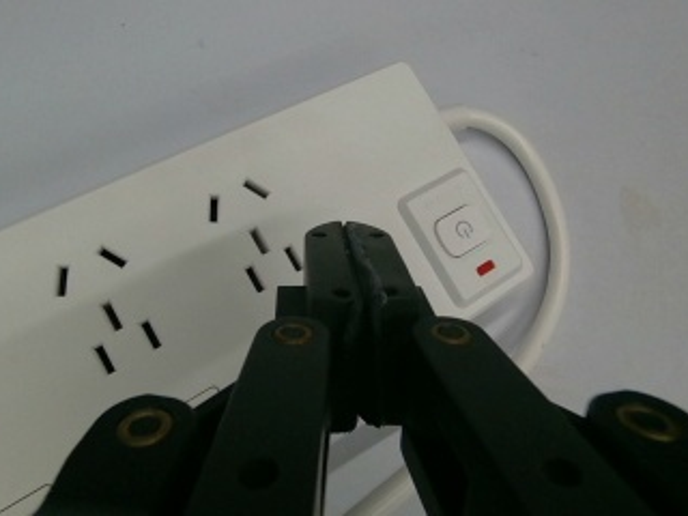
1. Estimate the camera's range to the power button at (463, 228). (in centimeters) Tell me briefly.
Maybe 15.0 centimetres.
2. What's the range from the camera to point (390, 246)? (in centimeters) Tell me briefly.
It's 9.3 centimetres away.
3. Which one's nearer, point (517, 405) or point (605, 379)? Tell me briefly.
It looks like point (517, 405) is nearer.
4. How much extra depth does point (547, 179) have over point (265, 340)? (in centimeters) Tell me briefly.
It's 11.8 centimetres deeper.
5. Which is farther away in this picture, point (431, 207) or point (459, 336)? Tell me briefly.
Point (431, 207) is more distant.
